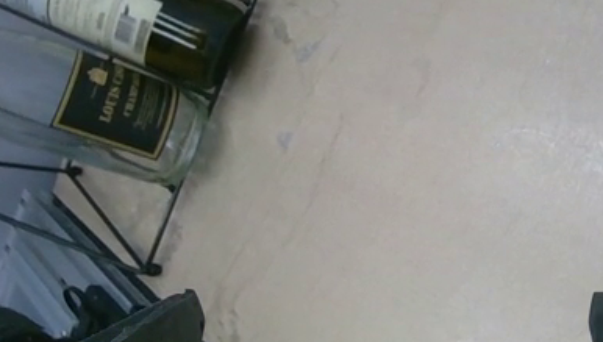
What's the straight distance from the surface at (x=495, y=86) over to the surface at (x=360, y=288)? (Unit: m)
0.164 meters
What's the range from the camera to the surface at (x=360, y=288)? (Unit: m)
0.464 meters
Check whether the distance from the camera to the surface at (x=394, y=92) exceeds 0.74 meters. (yes/no)
no
Quick one: depth of the surface at (x=495, y=86)? (Unit: m)
0.402 meters
depth from camera for the surface at (x=180, y=52)
(Unit: m)
0.541 meters
